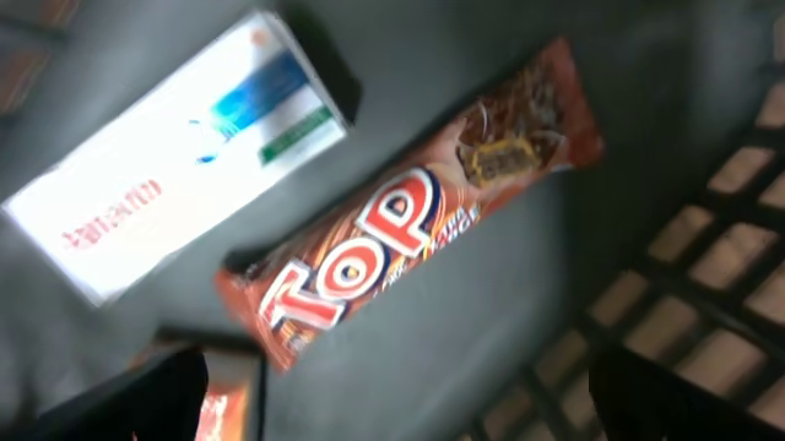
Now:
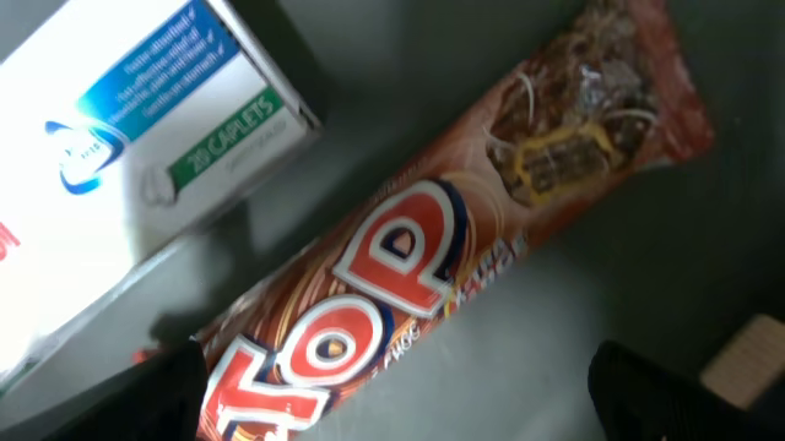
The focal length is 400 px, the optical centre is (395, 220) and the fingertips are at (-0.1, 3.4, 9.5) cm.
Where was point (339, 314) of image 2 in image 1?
[356, 250]
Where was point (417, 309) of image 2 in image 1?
[406, 250]
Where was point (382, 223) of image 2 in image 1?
[387, 192]
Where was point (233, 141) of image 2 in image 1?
[299, 136]
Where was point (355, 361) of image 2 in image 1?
[363, 283]
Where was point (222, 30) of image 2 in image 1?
[298, 69]
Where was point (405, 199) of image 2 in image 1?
[402, 178]
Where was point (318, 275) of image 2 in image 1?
[345, 222]
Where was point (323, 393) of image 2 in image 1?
[341, 304]
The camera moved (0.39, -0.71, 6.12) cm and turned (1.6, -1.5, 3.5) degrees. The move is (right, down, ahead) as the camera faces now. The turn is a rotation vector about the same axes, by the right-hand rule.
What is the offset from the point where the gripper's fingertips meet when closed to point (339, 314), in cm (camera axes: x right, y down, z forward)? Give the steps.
In image 1: (356, 250)
Lens distortion: small
Without the rotation = (356, 250) rotated by (-1.6, 1.5, -3.5) degrees = (369, 263)
Disparity in y = 263 - 314 = -51 px
Pixels from centre = 263 - 220 = 43 px
Depth = (focal length · move down - pixels from centre · move ahead) / disparity = (400 · (-0.71) - 43 · 6.12) / (-51) = (-284 - 263.16) / (-51) = -547.16 / (-51) = 10.7 cm
Right of the camera = (x - centre x) · depth / focal length = (339 - 395) · 10.7 / 400 = -1.5 cm
Down from the camera = (y - centre y) · depth / focal length = (314 - 220) · 10.7 / 400 = 2.5 cm
From the fingertips = (right, down, depth) - fingertips = (-1.5, 2.5, 10.7) - (-0.1, 3.4, 9.5) = (-1.4, -0.9, 1.2) cm
Between the fingers? maybe
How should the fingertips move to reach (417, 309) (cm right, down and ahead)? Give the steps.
In image 1: (406, 250)
Lens distortion: small
Without the rotation = (406, 250) rotated by (-1.6, 1.5, -3.5) degrees = (419, 260)
Disparity in y = 260 - 309 = -49 px
Pixels from centre = 260 - 220 = 40 px
Depth = (focal length · move down - pixels from centre · move ahead) / disparity = (400 · (-0.71) - 40 · 6.12) / (-49) = (-284 - 244.8) / (-49) = -528.8 / (-49) = 10.8 cm
Right of the camera = (x - centre x) · depth / focal length = (417 - 395) · 10.8 / 400 = 0.6 cm
Down from the camera = (y - centre y) · depth / focal length = (309 - 220) · 10.8 / 400 = 2.4 cm
From the fingertips = (right, down, depth) - fingertips = (0.6, 2.4, 10.8) - (-0.1, 3.4, 9.5) = (0.7, -1.0, 1.3) cm
Between the fingers? no
